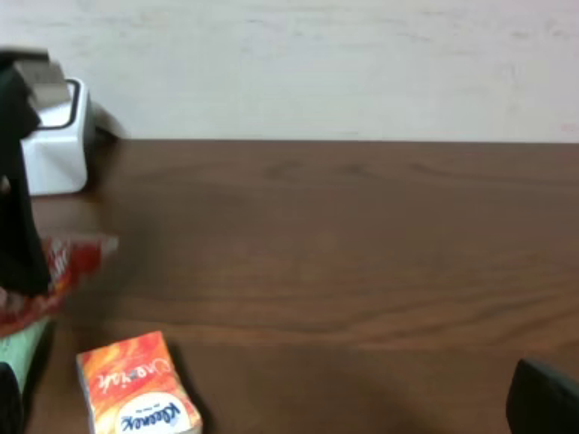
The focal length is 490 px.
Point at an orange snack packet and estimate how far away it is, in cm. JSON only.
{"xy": [145, 416], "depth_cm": 24.2}
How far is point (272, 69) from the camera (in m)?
0.551
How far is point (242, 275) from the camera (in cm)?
38.2
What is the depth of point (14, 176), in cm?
22.4
